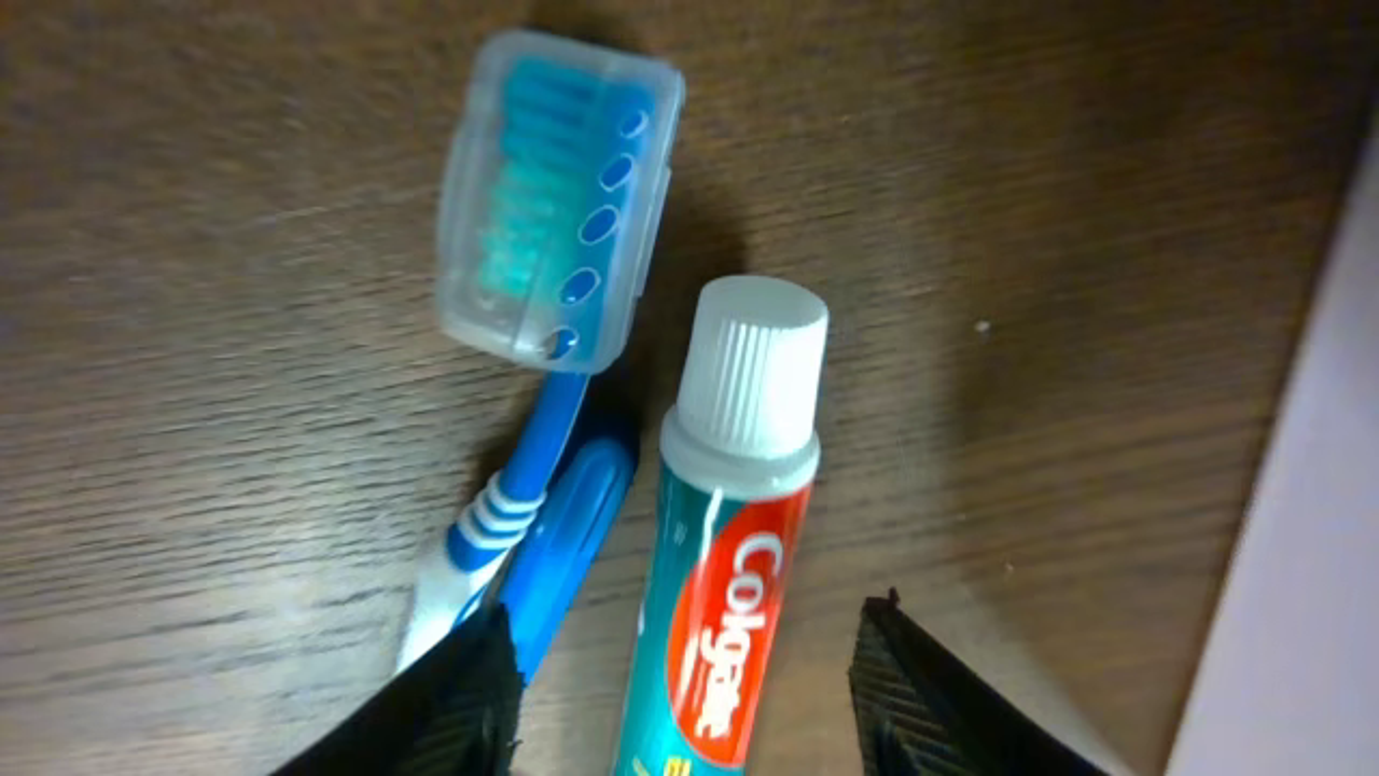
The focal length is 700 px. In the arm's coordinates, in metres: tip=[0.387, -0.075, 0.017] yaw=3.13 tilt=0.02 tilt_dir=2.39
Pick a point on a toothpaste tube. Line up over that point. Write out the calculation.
Toothpaste tube: at (722, 593)
Spot straight below the gripper: (685, 612)
Gap right in the image: about 0.005 m
Gap up in the image: about 0.004 m
Image right, in the arm's axes = (cos(yaw), sin(yaw)) = (cos(3.13), sin(3.13)) = (-1.000, 0.012)
Image up, in the arm's axes = (-sin(yaw), cos(yaw)) = (-0.012, -1.000)
Move = gap right * image right + gap up * image up = 0.005 * (-1.000, 0.012) + 0.004 * (-0.012, -1.000) = (-0.005, -0.004) m
New position = tip + move = (0.387, -0.075) + (-0.005, -0.004) = (0.382, -0.079) m
Length of the move = sqrt((-0.005)^2 + (-0.004)^2) = 0.006 m
Lined up before moving (within 0.02 m)? 0.006 < 0.02, so yes
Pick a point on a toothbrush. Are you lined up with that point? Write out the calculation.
Toothbrush: at (550, 205)
Spot straight below the gripper: (685, 612)
Gap right in the image: about -0.016 m
Gap up in the image: about 0.056 m
Image right, in the arm's axes = (cos(yaw), sin(yaw)) = (cos(3.13), sin(3.13)) = (-1.000, 0.012)
Image up, in the arm's axes = (-sin(yaw), cos(yaw)) = (-0.012, -1.000)
Move = gap right * image right + gap up * image up = -0.016 * (-1.000, 0.012) + 0.056 * (-0.012, -1.000) = (0.015, -0.056) m
New position = tip + move = (0.387, -0.075) + (0.015, -0.056) = (0.402, -0.131) m
Length of the move = sqrt(0.015^2 + (-0.056)^2) = 0.058 m
Lined up (within 0.02 m)? 0.058 >= 0.02, so no
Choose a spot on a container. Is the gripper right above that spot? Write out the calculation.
Container: at (1319, 518)
Spot straight below the gripper: (685, 612)
Gap right in the image: about 0.109 m
Gap up in the image: about 0.000 m
Image right, in the arm's axes = (cos(yaw), sin(yaw)) = (cos(3.13), sin(3.13)) = (-1.000, 0.012)
Image up, in the arm's axes = (-sin(yaw), cos(yaw)) = (-0.012, -1.000)
Move = gap right * image right + gap up * image up = 0.109 * (-1.000, 0.012) + 0.000 * (-0.012, -1.000) = (-0.109, 0.001) m
New position = tip + move = (0.387, -0.075) + (-0.109, 0.001) = (0.278, -0.074) m
Length of the move = sqrt((-0.109)^2 + 0.001^2) = 0.109 m
Lined up (within 0.02 m)? 0.109 >= 0.02, so no
